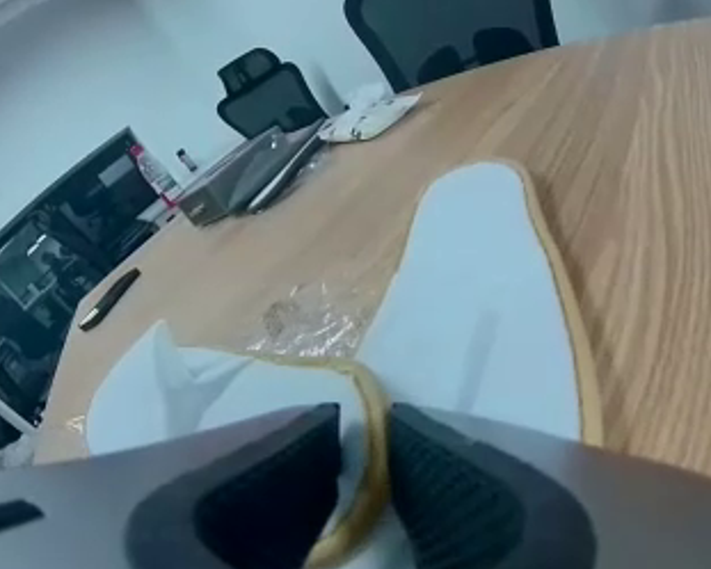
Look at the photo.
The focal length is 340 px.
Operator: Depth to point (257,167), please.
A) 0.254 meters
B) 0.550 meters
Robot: B)
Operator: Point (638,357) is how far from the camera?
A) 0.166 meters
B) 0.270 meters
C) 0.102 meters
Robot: C)
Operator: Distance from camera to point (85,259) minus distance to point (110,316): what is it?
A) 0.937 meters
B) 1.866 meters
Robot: B)
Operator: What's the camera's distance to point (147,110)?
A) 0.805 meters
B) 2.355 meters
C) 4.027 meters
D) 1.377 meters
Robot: B)
